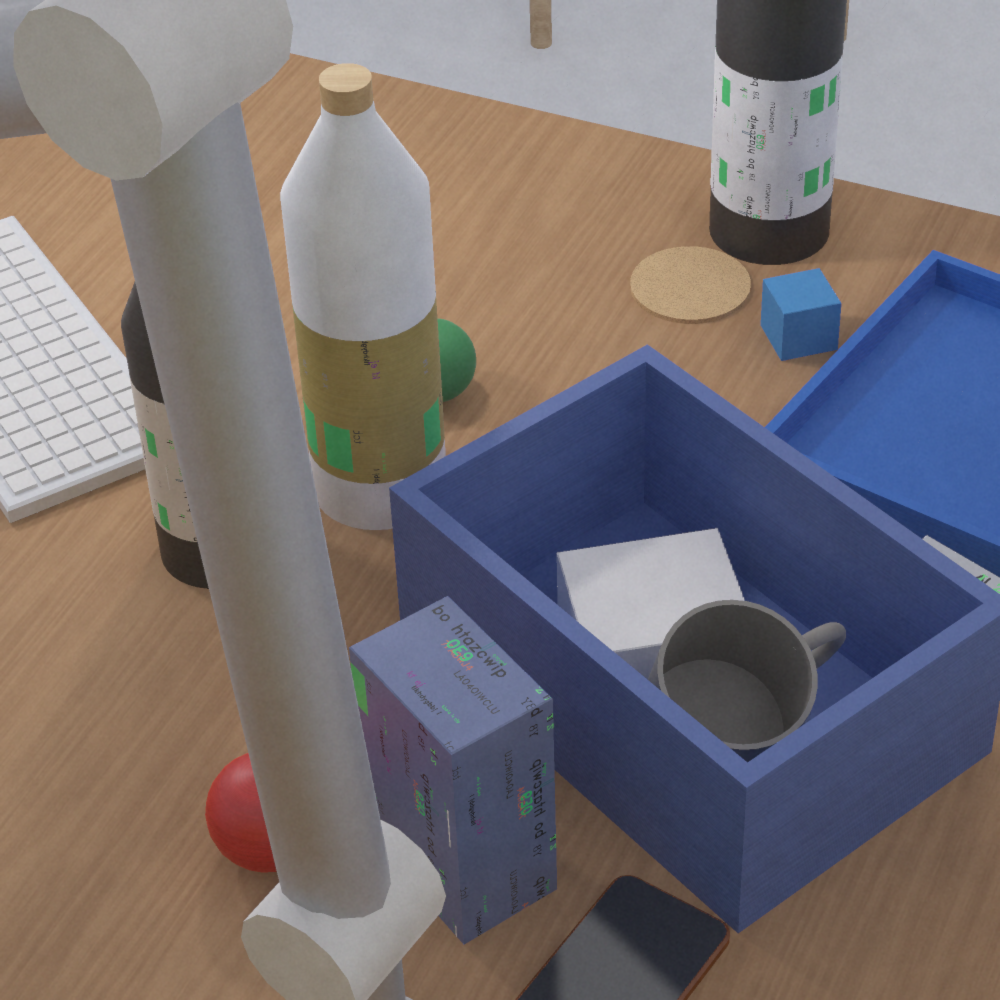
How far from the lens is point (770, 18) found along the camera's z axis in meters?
1.610

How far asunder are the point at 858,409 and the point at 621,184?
309mm

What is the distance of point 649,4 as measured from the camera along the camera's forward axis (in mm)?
3203

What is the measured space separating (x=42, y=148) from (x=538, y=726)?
84.5 centimetres

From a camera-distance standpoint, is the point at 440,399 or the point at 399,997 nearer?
the point at 399,997

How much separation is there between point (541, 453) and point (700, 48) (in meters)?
1.764

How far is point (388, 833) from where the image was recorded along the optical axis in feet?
3.728

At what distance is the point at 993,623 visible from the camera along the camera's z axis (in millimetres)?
1312

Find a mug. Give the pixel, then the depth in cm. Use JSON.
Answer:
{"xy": [743, 671], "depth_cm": 139.0}

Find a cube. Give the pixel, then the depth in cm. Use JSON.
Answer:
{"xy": [800, 314], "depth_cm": 164.1}

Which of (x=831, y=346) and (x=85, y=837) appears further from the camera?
(x=831, y=346)

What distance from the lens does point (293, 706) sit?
40.07 inches

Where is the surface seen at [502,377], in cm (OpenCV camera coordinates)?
(0.2, -8.4, 166.2)

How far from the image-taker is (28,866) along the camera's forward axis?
1358 mm

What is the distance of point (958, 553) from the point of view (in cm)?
151.2

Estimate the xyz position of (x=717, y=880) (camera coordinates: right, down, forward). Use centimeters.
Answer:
(11.7, 20.4, 130.0)

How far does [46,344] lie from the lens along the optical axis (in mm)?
1681

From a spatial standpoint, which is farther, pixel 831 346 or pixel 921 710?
pixel 831 346

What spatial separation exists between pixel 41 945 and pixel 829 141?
0.785 meters
